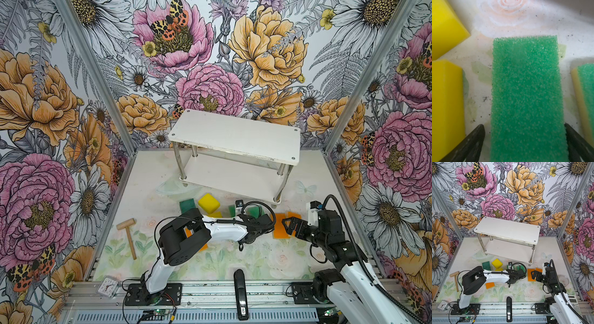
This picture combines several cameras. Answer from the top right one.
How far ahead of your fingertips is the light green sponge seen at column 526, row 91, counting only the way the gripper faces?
0.3 in
